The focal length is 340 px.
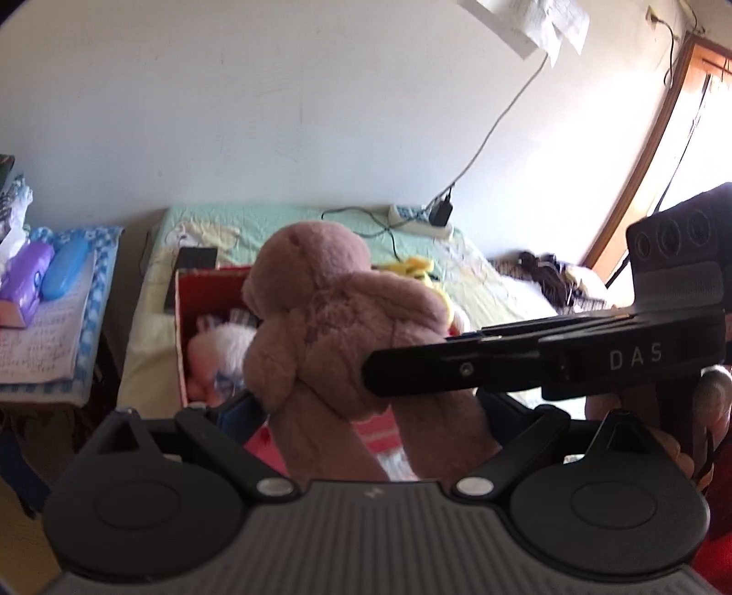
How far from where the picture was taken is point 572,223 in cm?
123.5

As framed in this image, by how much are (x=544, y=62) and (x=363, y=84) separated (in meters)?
0.550

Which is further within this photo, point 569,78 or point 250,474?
point 569,78

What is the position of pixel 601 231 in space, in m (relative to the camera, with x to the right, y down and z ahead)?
(1.082, -0.347, 1.362)

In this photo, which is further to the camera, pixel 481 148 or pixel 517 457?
pixel 481 148

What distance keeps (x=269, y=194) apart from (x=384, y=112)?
0.329 metres

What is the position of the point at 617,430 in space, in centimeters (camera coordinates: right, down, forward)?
(6.9, 3.7, 7.5)

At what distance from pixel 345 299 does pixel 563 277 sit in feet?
4.468

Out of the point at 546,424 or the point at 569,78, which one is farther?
the point at 569,78

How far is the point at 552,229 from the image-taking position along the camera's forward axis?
1.213 metres

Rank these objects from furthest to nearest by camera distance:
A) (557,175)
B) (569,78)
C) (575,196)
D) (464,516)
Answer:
(575,196) > (557,175) > (569,78) > (464,516)

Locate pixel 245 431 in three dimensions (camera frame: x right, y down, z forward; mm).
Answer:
(-47, 46, 109)

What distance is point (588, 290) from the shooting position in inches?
48.39

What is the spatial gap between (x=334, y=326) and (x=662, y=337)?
11.7cm

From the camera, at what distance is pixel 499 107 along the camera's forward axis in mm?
776

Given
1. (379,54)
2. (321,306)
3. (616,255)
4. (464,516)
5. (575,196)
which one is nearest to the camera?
(464,516)

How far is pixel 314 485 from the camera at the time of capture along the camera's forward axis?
0.198ft

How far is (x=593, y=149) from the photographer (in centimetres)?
99.5

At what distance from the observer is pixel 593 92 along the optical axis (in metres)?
0.818

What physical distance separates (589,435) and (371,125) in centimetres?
77.6

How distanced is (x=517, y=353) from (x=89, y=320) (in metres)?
0.546

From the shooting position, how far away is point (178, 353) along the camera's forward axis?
237mm

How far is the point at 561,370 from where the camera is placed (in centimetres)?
8.9
